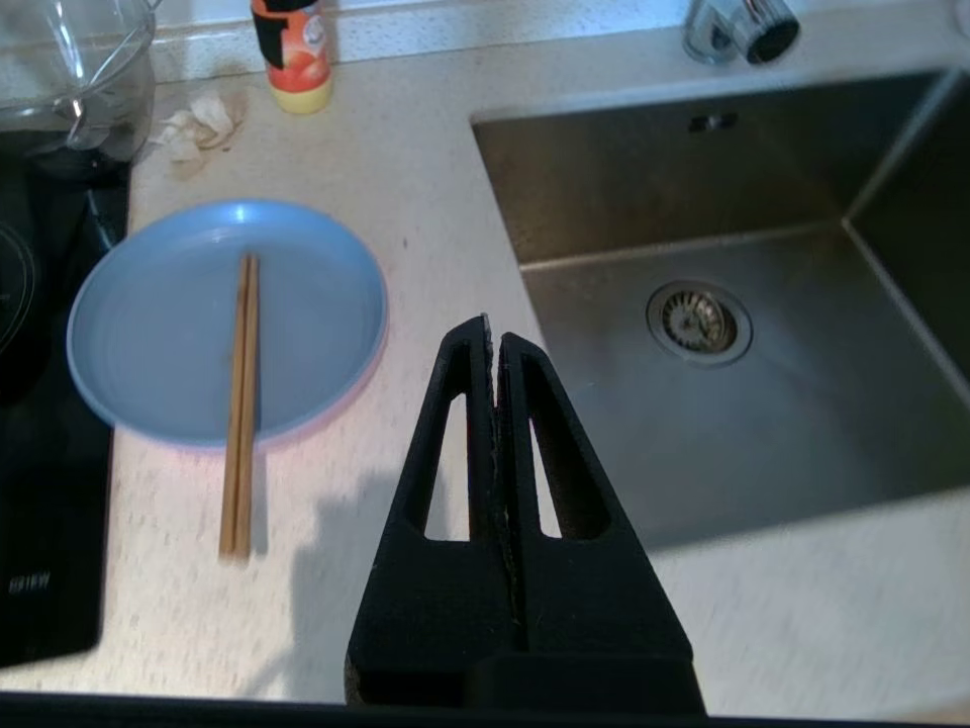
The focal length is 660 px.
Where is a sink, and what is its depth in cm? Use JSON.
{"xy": [787, 335], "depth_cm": 71.9}
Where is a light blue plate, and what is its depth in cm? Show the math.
Position in the image: (179, 325)
Opposite edges: (72, 376), (383, 280)
Size in pixels = √((383 − 72)² + (376 − 280)²) = 325 px
True size ≈ 20.8 cm
Distance = focal length × true size ÷ size in pixels = 660 × 20.8 ÷ 325 = 42.2 cm
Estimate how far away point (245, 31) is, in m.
0.602
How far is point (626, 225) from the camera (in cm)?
74.2
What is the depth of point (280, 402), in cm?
41.4
